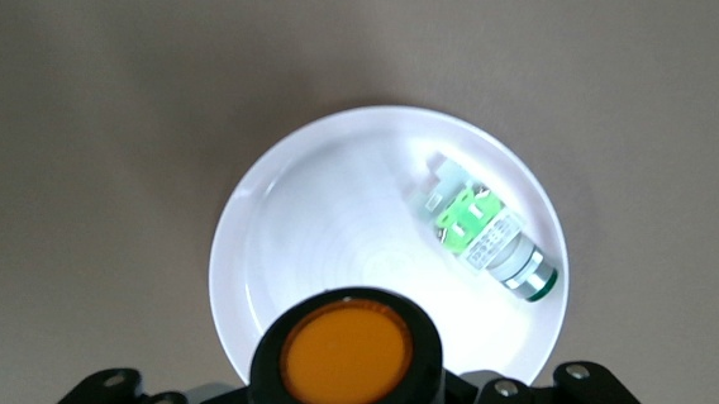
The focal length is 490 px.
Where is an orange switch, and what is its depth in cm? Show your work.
Pixel: (347, 351)
Edges: (283, 377), (409, 335)
Apparent size = sqrt((409 - 283)^2 + (377 - 335)^2) = 133 px
Actual size: about 2.7 cm
Depth = focal length * actual size / apparent size = 490 * 2.7 / 133 = 9.9 cm
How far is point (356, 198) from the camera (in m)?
0.259
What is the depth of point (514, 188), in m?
0.251
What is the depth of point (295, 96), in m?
0.255
